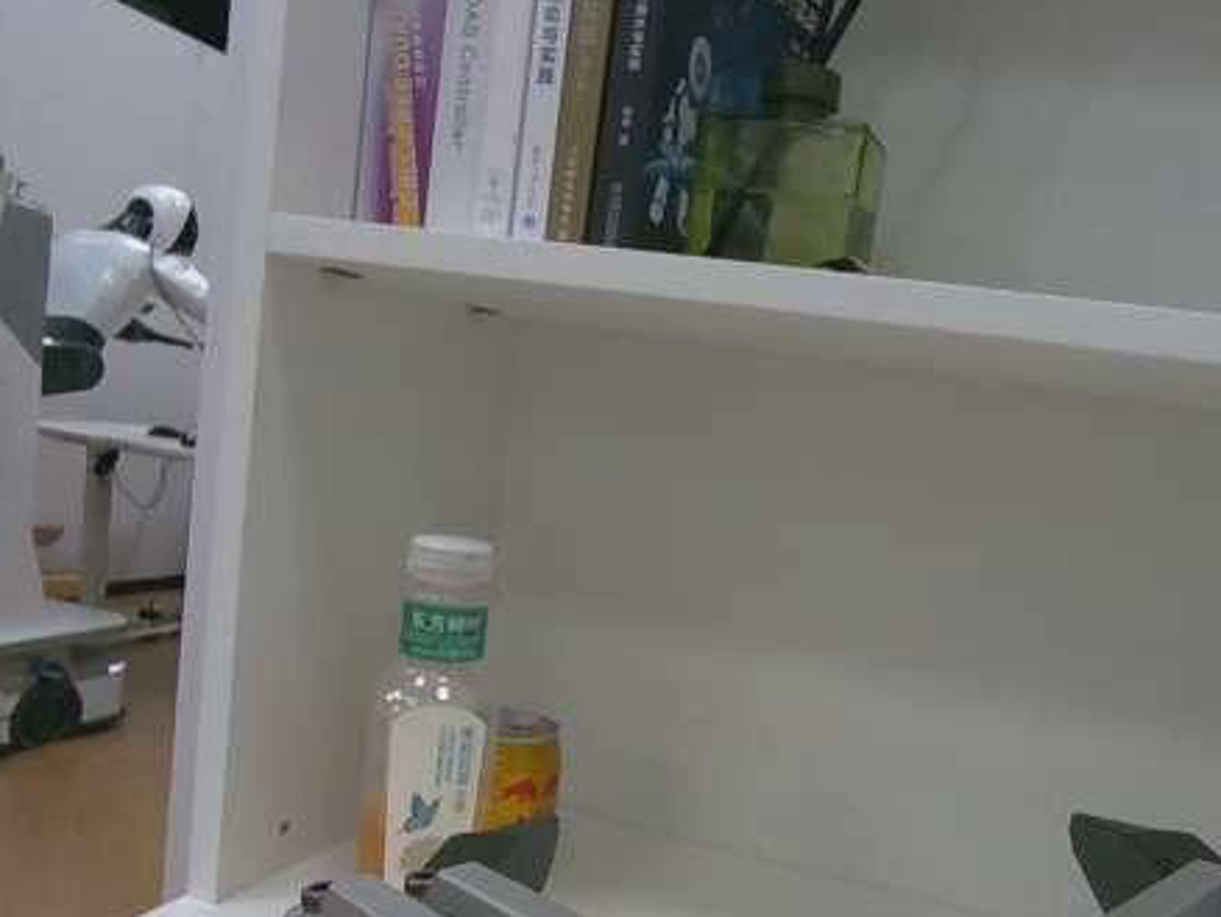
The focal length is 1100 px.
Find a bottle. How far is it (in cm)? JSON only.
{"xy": [430, 714], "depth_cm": 51.8}
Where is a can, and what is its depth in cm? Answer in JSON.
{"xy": [528, 742], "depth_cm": 61.2}
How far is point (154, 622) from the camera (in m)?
3.736
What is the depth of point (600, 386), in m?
0.725
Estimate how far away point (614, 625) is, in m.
0.737
